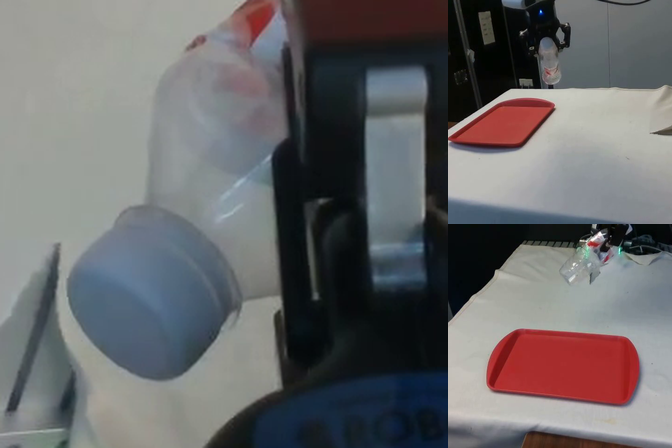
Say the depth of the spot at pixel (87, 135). 54.2 cm.
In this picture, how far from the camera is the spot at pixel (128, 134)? 55.1 cm.
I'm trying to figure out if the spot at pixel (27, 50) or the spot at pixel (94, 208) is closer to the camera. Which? The spot at pixel (27, 50).
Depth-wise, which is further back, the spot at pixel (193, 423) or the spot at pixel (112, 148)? The spot at pixel (193, 423).
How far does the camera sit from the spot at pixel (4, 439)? 68.0 cm.
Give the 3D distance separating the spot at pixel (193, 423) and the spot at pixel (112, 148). 30.0 cm.
